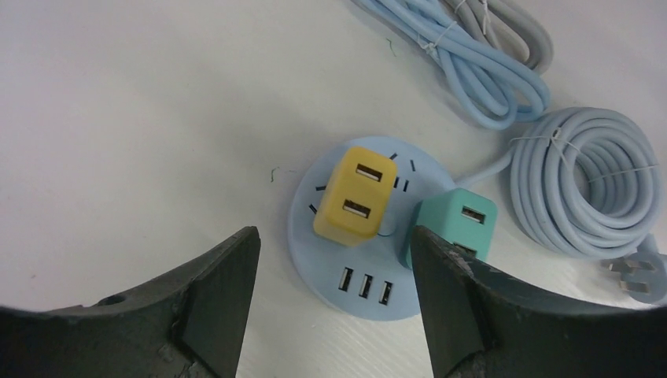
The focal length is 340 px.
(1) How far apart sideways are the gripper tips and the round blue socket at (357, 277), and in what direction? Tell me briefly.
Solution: Looks like 0.5 inches right.
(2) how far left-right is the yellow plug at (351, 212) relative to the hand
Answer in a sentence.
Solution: It's 0.3 inches right.
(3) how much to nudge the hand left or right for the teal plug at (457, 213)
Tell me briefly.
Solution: For the teal plug at (457, 213): 2.2 inches right.
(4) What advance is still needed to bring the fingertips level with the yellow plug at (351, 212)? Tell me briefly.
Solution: About 0.3 inches, forward only.
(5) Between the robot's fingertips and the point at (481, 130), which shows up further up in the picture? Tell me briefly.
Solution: In the picture, the point at (481, 130) appears further up.
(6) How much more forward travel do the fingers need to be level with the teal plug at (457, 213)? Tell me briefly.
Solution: Around 0.4 inches to go.
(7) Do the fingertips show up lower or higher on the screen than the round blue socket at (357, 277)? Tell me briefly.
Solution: In the picture, the fingertips appear higher than the round blue socket at (357, 277).
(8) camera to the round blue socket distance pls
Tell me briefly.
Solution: 7.5 inches.
